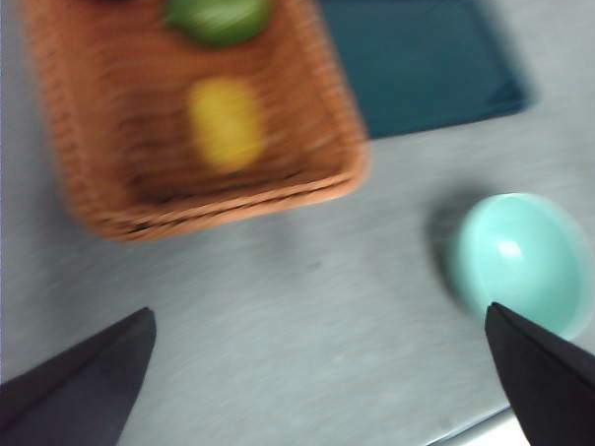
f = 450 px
Taking x to grow rightward, would the offset dx = x_centre - x_object for the wicker basket at (116, 72) be positive or negative?

positive

Does the left side of the frame lie nearer to the wicker basket at (116, 72) than the right side does?

yes

